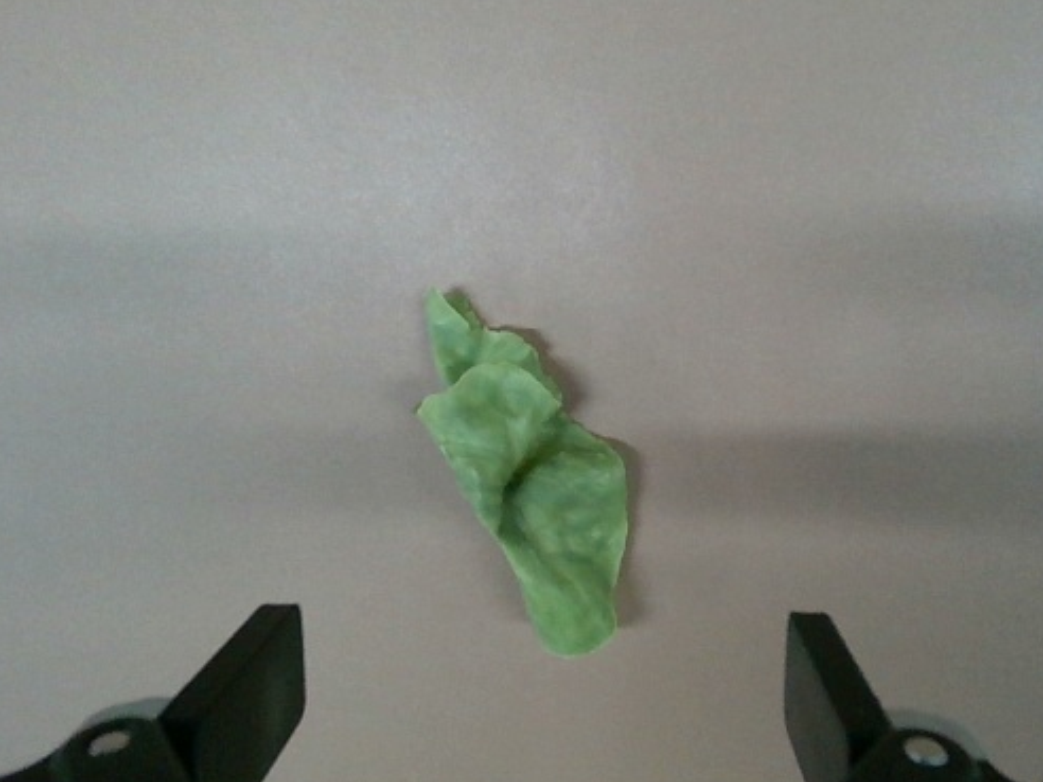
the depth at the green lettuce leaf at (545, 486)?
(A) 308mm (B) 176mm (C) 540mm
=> A
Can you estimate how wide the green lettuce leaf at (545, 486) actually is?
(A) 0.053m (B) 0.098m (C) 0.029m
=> A
